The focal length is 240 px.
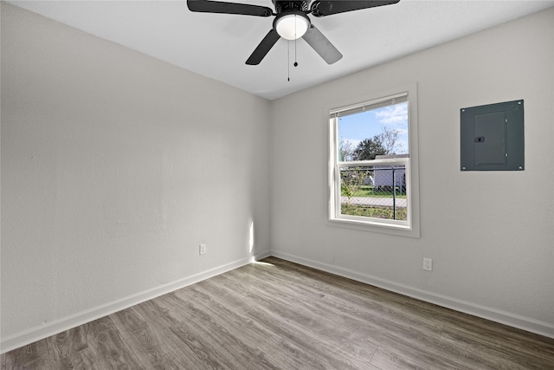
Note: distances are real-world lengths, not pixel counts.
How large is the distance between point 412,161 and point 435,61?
955 millimetres

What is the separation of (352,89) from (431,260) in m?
2.03

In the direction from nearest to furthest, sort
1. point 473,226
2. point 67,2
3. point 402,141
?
point 67,2 < point 473,226 < point 402,141

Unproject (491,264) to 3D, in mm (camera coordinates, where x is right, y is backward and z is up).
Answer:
(1815, -2047, -675)

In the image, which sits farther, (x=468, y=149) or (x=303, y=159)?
(x=303, y=159)

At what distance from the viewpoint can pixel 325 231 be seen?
3150 mm

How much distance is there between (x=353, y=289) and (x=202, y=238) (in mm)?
1812

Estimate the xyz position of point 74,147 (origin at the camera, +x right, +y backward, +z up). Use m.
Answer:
(-1.69, -2.01, 0.31)

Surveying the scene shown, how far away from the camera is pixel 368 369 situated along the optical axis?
1525 mm

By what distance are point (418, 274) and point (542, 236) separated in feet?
3.20

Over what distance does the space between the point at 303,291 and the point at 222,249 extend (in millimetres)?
1176

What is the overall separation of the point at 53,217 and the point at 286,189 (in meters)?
2.55

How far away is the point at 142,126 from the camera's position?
2.41m

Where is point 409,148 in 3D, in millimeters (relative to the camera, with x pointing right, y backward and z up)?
(1369, -2506, 377)

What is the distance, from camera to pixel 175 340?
1825mm

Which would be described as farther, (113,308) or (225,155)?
(225,155)

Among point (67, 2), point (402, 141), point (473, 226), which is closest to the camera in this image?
point (67, 2)

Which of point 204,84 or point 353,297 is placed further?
point 204,84

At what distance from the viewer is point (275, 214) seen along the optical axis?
12.3 ft

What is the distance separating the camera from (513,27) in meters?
1.93

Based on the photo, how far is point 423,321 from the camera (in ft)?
6.59

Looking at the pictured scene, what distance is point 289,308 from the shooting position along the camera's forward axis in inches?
88.3

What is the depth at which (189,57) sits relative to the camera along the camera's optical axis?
2500 mm
